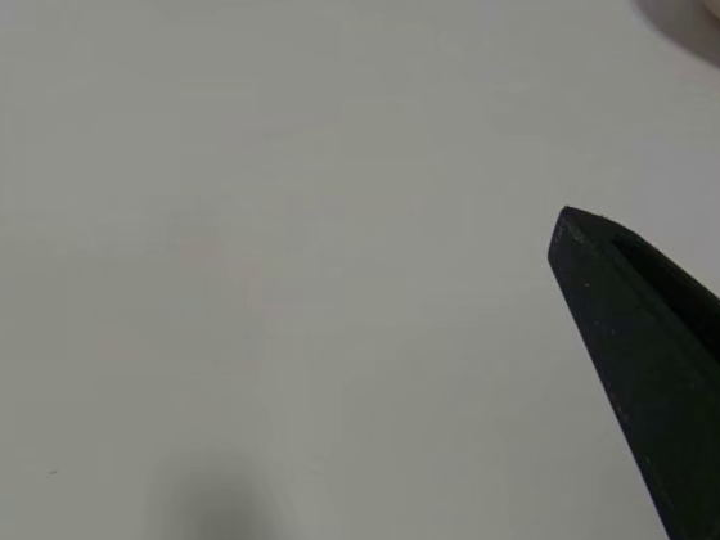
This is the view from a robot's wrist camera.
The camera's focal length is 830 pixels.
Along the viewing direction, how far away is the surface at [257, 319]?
I'd estimate 28.6 cm.
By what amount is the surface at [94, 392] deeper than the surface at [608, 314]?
Around 12.9 cm, I think.
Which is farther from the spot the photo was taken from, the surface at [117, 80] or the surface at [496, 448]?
I'd go with the surface at [117, 80].
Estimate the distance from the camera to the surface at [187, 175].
Somewhere near 33.7 cm.
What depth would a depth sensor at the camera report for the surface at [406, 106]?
39.5 cm, roughly.
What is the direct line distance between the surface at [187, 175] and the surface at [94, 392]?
About 11.5 cm.
